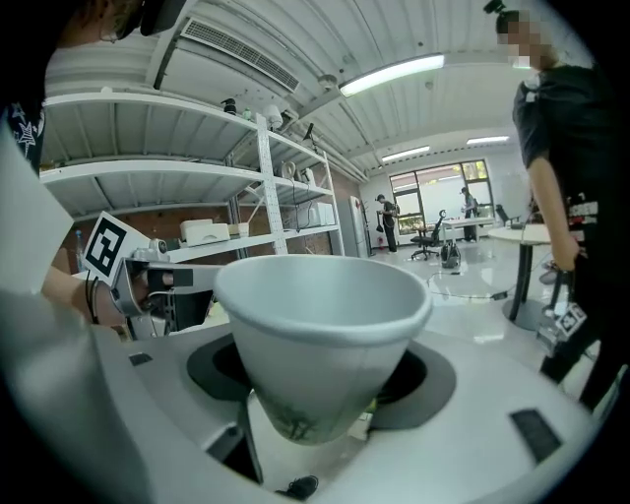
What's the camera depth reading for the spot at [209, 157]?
1.03 m
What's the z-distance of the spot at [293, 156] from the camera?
1.42 m
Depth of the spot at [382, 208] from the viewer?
4.75 m
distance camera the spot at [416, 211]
4.35 m
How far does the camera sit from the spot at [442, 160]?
3.29 m
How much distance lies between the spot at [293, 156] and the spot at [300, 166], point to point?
0.30 m
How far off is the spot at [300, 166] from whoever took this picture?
1.71 m
